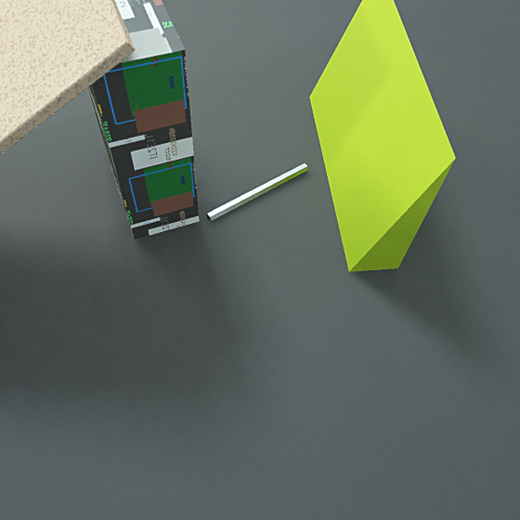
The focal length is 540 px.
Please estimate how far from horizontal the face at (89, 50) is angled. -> 30 degrees
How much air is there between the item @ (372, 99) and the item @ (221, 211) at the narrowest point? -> 11 mm
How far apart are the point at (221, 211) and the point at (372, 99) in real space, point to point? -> 95 mm
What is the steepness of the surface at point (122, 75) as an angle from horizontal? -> 90 degrees
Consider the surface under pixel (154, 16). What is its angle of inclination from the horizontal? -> 0 degrees
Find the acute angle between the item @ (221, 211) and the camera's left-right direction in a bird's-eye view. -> 35 degrees
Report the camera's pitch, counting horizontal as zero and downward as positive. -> 58 degrees
